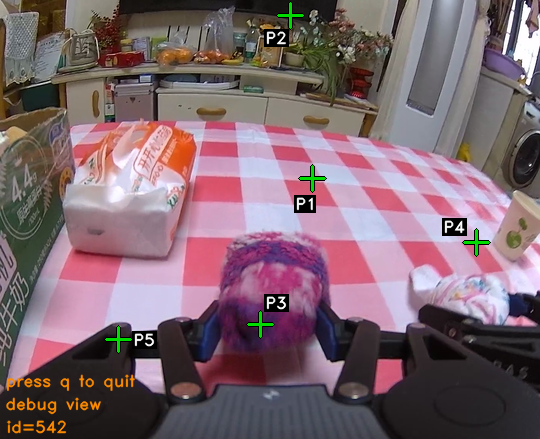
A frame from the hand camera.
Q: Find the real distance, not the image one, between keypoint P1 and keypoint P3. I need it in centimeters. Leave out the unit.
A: 26.0
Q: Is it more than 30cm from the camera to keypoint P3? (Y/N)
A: N
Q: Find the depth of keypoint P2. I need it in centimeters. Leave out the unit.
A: 122.8
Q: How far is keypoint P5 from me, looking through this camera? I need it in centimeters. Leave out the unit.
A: 7.8
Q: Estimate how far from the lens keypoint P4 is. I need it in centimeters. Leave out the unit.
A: 30.2
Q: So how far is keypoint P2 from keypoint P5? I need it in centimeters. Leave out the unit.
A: 161.8
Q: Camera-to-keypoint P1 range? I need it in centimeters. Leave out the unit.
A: 35.3
